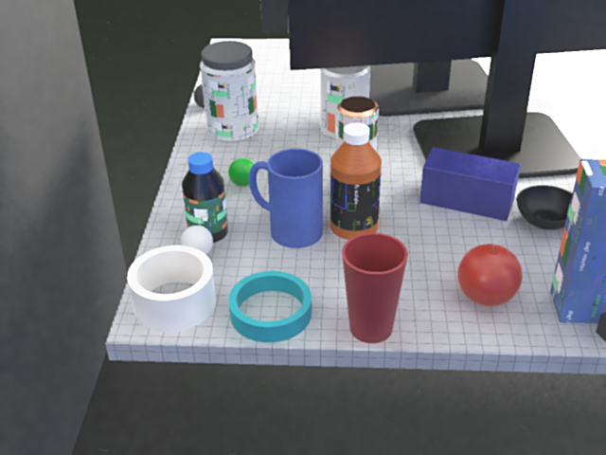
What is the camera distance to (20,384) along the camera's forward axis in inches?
50.69

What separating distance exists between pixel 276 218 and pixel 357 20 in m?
0.282

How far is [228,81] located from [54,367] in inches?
25.32

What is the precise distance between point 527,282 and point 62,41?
3.118ft

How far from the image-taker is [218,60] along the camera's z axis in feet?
3.728

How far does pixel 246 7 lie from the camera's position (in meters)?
3.313

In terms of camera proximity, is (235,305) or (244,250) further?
(244,250)

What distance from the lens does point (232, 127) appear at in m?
1.192

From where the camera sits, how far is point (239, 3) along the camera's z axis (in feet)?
10.981

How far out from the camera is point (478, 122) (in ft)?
4.035

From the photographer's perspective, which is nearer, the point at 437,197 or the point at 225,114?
the point at 437,197

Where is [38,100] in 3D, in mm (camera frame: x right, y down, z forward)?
(-444, -212, 1340)

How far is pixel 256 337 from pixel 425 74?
61.1cm

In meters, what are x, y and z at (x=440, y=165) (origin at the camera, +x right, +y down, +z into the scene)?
(0.181, -0.081, 1.047)

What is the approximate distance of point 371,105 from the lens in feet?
3.354

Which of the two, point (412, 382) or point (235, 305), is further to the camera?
point (412, 382)

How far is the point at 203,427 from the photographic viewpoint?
5.199 feet
